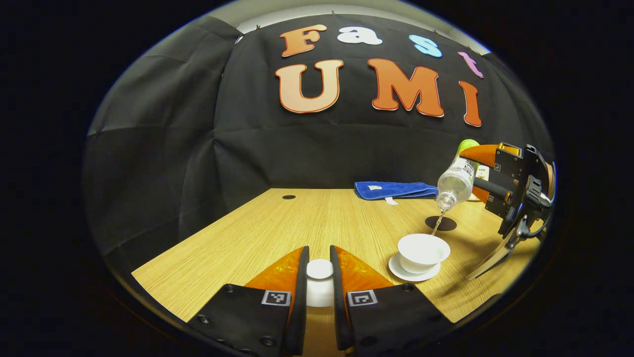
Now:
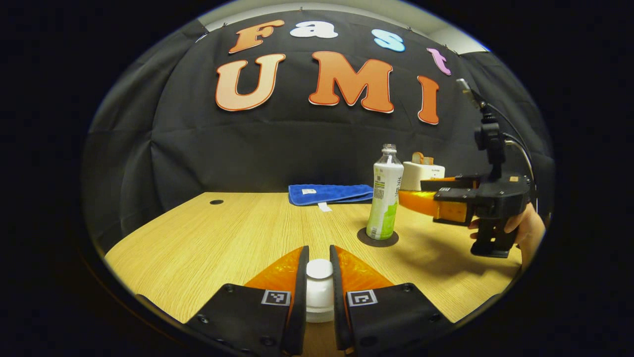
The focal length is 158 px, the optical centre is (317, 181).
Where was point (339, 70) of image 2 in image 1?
[394, 77]
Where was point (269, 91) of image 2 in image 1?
[334, 95]
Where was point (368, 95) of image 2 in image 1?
[422, 101]
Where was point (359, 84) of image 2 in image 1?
[413, 90]
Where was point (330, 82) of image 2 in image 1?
[389, 89]
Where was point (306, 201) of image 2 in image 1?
[375, 195]
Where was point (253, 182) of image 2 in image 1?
[322, 179]
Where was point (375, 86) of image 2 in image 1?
[427, 92]
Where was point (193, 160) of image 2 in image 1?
[260, 159]
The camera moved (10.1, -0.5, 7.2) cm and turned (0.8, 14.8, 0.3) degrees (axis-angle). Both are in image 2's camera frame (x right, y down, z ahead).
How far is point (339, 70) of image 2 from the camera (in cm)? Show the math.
Match in image 1: (394, 77)
Lens distortion: too large to triangulate
Depth ≈ 45.7 cm
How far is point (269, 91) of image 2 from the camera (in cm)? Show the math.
Match in image 1: (334, 95)
Lens distortion: too large to triangulate
Depth ≈ 47.0 cm
